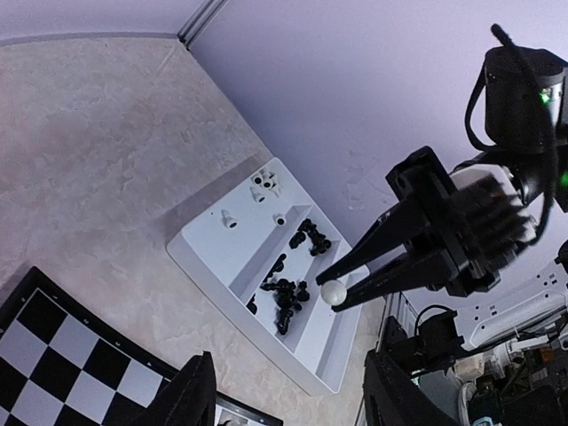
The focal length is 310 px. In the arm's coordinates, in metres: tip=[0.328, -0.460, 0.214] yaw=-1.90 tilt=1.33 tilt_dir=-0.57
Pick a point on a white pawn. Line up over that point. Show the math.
White pawn: at (334, 290)
Where the gripper would land: (126, 403)
Error right in the picture ≈ 0.065 m
Error up in the picture ≈ 0.067 m
Picture right, in the arm's axes = (cos(yaw), sin(yaw)) = (cos(-1.90), sin(-1.90)) = (-0.323, -0.946)
Picture up, in the arm's axes = (-sin(yaw), cos(yaw)) = (0.946, -0.323)
Move = error right * picture right + error up * picture up = 0.065 * (-0.323, -0.946) + 0.067 * (0.946, -0.323) = (0.042, -0.083) m
New position = tip + move = (0.328, -0.460) + (0.042, -0.083) = (0.370, -0.543) m
Length of the move = sqrt(0.042^2 + (-0.083)^2) = 0.093 m
Lined up to begin with (within 0.02 m)? 0.093 >= 0.02, so no
